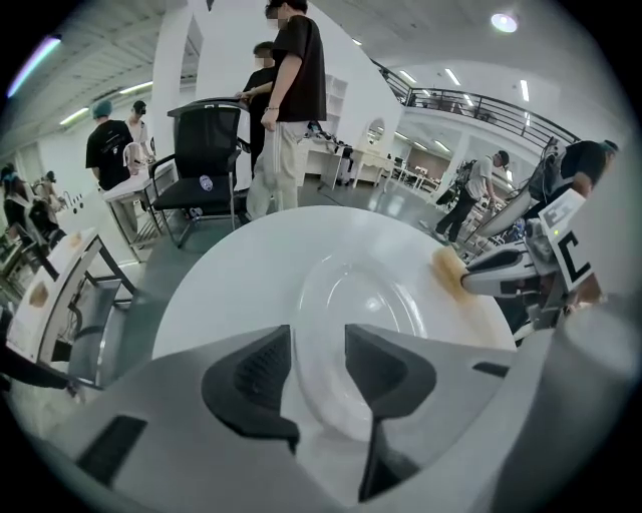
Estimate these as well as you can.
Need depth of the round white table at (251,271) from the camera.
About 0.160 meters
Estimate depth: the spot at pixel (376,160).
About 2.805 meters
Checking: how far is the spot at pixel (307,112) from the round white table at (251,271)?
About 0.968 meters
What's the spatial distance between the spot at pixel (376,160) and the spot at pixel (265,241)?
About 3.492 meters
